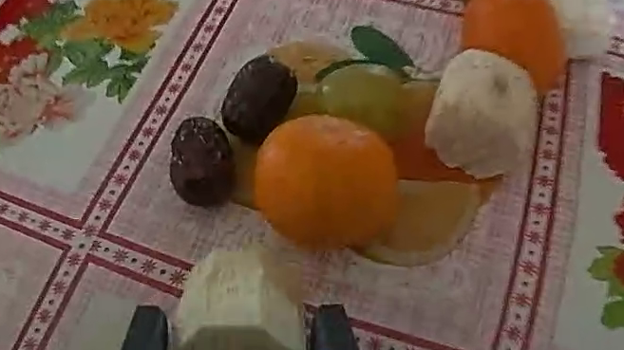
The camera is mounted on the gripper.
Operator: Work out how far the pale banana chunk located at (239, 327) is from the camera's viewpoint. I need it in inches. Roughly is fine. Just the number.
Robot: 4
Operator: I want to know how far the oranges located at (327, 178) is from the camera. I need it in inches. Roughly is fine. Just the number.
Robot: 5
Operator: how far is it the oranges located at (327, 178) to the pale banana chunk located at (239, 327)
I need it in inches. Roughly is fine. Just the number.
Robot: 2
